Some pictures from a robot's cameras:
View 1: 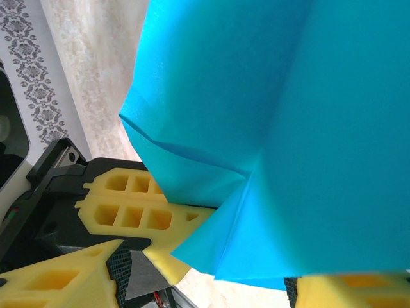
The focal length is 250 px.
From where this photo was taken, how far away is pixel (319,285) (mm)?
about 65 mm
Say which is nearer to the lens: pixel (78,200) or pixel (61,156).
pixel (78,200)
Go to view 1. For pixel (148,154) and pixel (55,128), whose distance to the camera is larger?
pixel (55,128)
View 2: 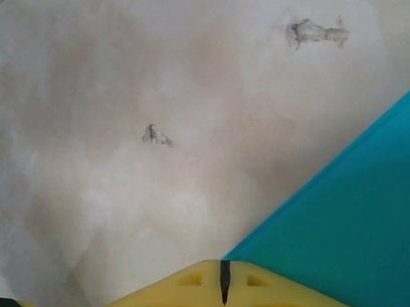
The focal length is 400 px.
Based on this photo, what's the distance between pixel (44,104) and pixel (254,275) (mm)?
about 117 mm
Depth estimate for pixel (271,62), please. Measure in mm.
about 88 mm
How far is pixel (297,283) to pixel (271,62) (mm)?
about 48 mm
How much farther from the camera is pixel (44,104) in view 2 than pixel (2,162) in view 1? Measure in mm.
59 mm
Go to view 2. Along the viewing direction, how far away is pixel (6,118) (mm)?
about 185 mm
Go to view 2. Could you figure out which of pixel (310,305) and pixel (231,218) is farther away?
pixel (231,218)
